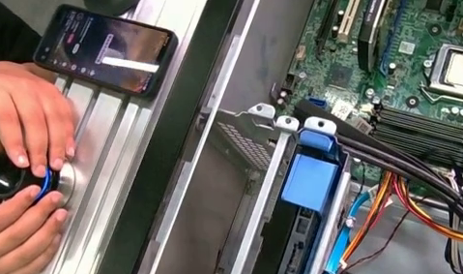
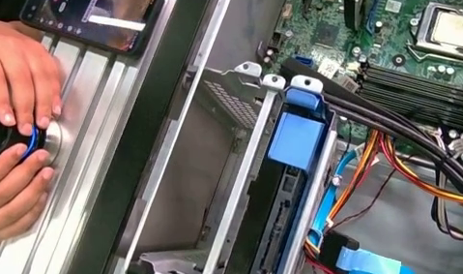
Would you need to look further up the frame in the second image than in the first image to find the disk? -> Yes.
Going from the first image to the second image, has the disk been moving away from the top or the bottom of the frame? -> The bottom.
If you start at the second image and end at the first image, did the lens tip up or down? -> Up.
